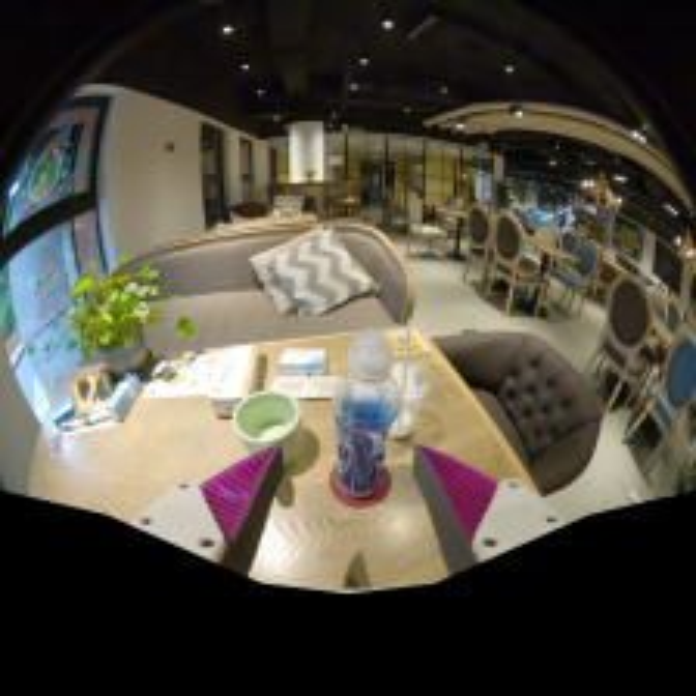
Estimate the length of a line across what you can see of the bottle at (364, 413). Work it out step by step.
True size ≈ 5.4 cm
Edges: (337, 413), (396, 413)
Apparent size = 396 − 337 = 59 px
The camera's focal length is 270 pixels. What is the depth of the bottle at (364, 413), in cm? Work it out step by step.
Distance from the camera = focal length × true size ÷ apparent size = 270 × 5.4 ÷ 59 = 24.7 cm
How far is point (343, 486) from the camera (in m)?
0.329
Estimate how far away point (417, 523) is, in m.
0.302
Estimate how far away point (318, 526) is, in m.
0.301
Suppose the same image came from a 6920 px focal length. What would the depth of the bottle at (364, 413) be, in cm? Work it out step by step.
Distance from the camera = focal length × true size ÷ apparent size = 6920 × 5.4 ÷ 59 = 633.4 cm
